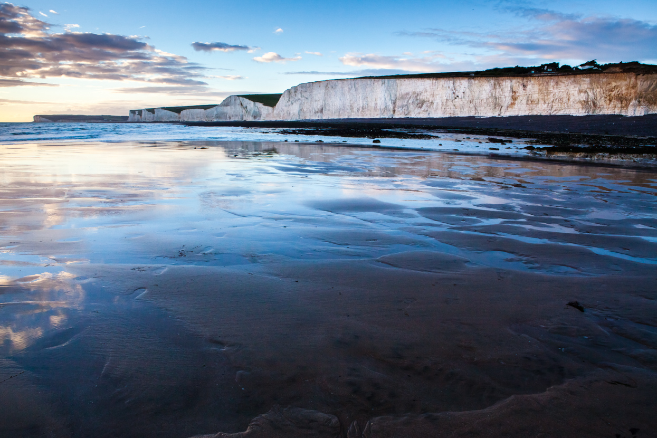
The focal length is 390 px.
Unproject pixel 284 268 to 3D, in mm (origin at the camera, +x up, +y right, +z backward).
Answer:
(-410, -365, -3197)

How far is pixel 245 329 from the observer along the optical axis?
7.50ft

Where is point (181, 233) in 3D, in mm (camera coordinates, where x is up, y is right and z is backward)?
(-151, -1524, -4039)

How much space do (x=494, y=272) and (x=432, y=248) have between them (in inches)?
27.2

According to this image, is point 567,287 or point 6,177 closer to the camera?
point 567,287

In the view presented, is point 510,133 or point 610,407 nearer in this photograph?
point 610,407

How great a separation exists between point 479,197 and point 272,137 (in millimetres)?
21191

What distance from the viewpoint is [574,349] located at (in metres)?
2.13

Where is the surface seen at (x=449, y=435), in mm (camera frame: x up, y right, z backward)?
(-874, 488, -1568)

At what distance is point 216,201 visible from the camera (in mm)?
5664

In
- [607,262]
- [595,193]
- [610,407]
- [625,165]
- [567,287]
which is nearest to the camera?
[610,407]

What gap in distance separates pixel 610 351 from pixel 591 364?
0.69ft

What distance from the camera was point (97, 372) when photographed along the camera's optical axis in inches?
73.5

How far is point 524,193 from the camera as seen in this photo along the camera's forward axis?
269 inches

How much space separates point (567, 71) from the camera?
48.6 m

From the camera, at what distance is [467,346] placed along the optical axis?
2.15 metres

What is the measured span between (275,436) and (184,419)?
1.29 ft

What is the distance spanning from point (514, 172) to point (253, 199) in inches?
281

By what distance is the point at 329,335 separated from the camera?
7.38ft

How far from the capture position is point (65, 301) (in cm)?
252

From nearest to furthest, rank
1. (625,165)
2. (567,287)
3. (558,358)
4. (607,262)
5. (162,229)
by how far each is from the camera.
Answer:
1. (558,358)
2. (567,287)
3. (607,262)
4. (162,229)
5. (625,165)

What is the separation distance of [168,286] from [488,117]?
53.9 metres
